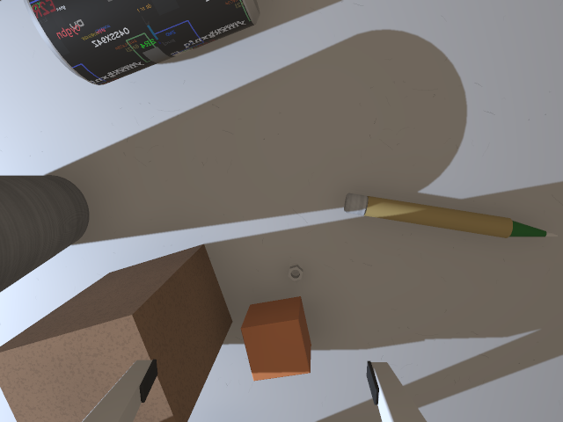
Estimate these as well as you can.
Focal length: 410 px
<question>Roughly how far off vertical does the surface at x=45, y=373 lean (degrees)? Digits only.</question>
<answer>90</answer>
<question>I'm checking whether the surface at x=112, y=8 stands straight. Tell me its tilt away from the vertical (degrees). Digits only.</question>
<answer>64</answer>
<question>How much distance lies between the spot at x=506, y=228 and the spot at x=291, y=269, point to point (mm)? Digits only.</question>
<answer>144</answer>
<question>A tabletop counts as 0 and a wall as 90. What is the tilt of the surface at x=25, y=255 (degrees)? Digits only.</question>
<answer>84</answer>
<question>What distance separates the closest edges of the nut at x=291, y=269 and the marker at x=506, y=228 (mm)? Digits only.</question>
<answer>52</answer>
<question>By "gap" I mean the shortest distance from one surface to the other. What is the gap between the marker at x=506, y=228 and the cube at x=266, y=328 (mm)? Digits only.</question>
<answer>71</answer>
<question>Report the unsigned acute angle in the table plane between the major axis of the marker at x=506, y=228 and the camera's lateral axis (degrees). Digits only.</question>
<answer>8</answer>
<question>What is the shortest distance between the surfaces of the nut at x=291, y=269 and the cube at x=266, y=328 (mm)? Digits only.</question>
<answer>14</answer>
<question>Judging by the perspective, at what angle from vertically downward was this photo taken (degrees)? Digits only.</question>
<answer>12</answer>
